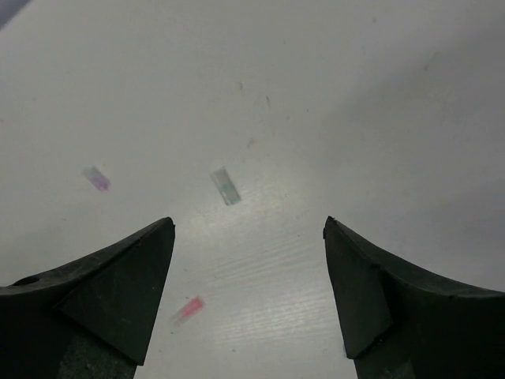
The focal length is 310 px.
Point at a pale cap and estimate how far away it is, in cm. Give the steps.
Pixel: (226, 187)
Edge pixels: (216, 170), (234, 203)
Size in pixels = √((234 − 216)² + (203 − 170)²) = 38 px
Actual size ≈ 4.3 cm
Distance = focal length × actual size ÷ size in pixels = 310 × 4.3 ÷ 38 = 35.1 cm
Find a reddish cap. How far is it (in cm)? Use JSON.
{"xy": [188, 310], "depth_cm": 35.7}
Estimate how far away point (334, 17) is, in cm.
29.8
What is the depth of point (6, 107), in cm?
49.4
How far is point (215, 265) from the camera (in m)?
0.345
